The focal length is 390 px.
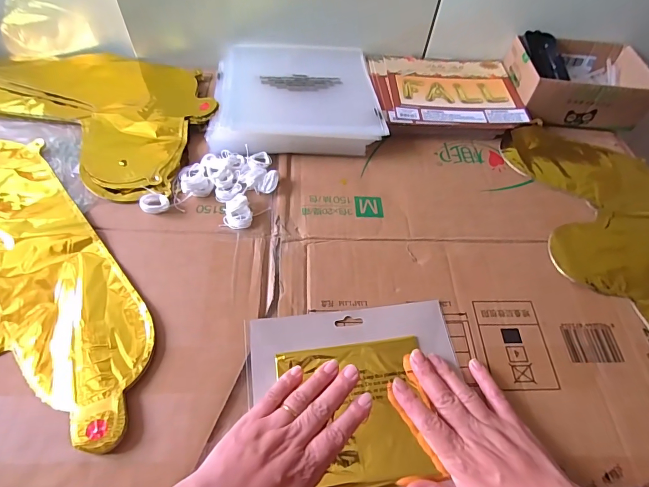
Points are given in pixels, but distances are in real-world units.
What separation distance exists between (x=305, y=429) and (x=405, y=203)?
283mm

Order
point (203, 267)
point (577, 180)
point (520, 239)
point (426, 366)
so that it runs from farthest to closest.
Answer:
point (577, 180) > point (520, 239) > point (203, 267) > point (426, 366)

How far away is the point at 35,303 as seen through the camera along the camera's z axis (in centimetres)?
38.2

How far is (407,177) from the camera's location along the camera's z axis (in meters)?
0.507

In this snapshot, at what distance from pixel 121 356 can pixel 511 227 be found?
1.453 feet

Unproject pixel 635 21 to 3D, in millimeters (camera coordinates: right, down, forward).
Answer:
(477, -339, 595)

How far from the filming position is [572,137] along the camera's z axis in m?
0.587

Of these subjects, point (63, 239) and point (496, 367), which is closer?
point (496, 367)

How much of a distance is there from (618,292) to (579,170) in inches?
7.36

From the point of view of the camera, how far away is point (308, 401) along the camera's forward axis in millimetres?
331

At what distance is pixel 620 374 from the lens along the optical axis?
1.254 ft

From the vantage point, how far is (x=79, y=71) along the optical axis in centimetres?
59.8

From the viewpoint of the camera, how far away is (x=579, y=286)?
427mm

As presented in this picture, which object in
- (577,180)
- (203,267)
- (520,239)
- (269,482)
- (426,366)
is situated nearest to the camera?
(269,482)

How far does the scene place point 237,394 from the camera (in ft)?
1.136

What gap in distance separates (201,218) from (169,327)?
5.34 inches

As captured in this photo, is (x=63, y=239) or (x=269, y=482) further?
(x=63, y=239)

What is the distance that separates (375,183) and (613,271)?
29.0cm

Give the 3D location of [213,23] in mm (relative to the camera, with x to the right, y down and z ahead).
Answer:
(-179, -356, 629)

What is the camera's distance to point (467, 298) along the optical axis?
1.351ft

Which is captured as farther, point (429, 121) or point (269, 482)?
point (429, 121)

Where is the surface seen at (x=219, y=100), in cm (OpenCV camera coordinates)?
(-14.5, -19.7, 53.7)

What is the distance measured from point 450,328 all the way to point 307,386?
0.159 m
